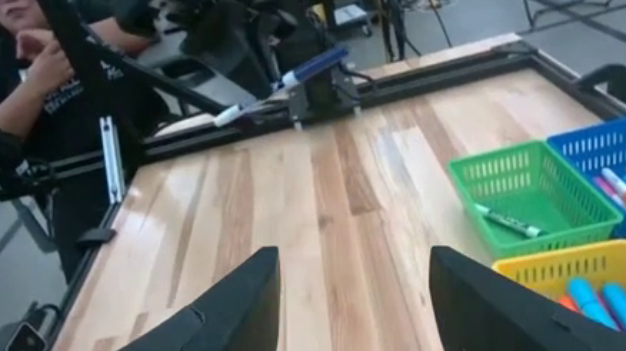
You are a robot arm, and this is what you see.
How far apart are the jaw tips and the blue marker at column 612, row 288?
35.8 centimeters.
